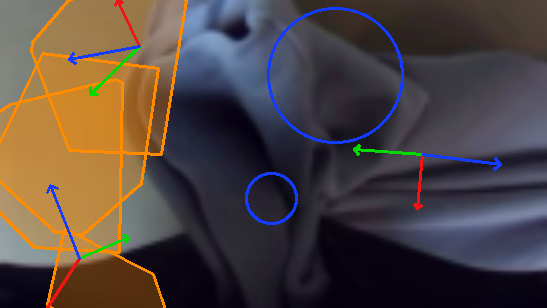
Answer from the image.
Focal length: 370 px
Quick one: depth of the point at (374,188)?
128 mm
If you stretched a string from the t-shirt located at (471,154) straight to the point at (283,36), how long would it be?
95 mm
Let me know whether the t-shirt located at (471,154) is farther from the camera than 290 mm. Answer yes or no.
no
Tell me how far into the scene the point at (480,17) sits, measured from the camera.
141 mm
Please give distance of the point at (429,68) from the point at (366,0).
38 mm
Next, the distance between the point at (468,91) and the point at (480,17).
43 mm
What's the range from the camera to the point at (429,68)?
128 mm
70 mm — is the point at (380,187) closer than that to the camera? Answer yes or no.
no
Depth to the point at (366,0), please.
137 mm
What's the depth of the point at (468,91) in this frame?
130 mm
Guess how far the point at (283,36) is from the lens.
82 mm
